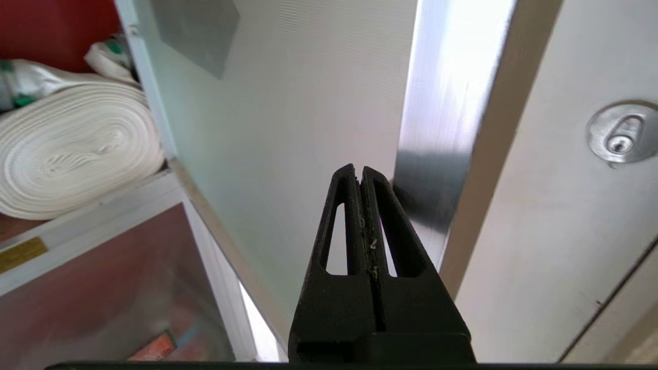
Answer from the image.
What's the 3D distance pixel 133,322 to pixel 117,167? 36.9 cm
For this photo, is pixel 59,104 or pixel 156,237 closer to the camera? Pixel 59,104
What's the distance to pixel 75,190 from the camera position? 58.4 cm
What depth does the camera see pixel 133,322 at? 74.7 cm
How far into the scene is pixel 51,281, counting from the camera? 58.0 cm
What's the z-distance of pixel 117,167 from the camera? 62.0 cm
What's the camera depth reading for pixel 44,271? 56.3 cm
